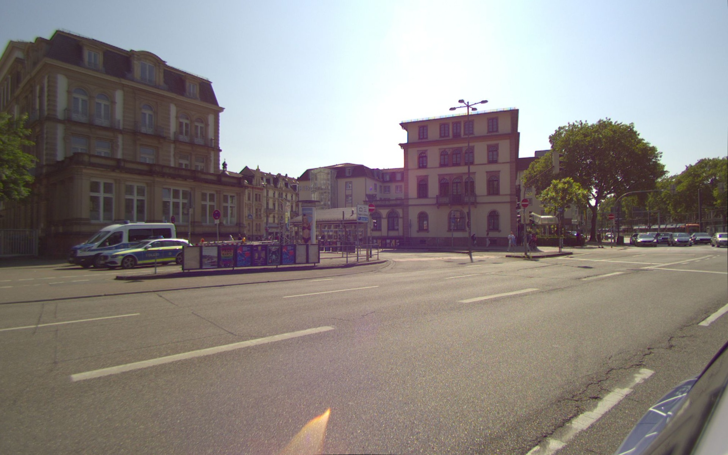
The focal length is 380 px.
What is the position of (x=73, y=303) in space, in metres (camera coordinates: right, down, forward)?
(-6.26, 1.69, 8.25)

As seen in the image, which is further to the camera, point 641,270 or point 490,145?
point 490,145

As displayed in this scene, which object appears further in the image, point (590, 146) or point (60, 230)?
point (590, 146)

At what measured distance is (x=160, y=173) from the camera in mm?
30775

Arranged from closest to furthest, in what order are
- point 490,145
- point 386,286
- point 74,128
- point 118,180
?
point 386,286 → point 118,180 → point 74,128 → point 490,145

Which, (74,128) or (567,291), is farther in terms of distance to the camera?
(74,128)

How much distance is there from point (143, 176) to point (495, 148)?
37.5 m

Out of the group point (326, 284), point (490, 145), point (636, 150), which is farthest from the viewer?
point (636, 150)

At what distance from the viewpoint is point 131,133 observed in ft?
115

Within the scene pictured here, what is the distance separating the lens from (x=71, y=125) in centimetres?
3161

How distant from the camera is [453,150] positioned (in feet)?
156

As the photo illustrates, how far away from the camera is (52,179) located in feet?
97.6

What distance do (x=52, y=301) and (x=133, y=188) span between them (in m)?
23.6

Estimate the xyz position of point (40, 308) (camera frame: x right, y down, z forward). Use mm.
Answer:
(-6532, 1682, 7709)

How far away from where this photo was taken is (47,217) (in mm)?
30333

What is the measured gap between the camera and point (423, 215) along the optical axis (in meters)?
48.8

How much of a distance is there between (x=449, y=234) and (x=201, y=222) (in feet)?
94.5

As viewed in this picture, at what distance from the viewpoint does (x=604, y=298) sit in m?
8.04

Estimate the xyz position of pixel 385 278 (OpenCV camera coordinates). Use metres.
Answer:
(0.89, 1.81, 12.84)

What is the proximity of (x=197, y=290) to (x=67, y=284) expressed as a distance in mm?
4889

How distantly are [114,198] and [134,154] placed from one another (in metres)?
8.72

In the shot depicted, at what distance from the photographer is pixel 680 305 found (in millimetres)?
7180

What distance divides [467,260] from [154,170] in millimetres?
25115
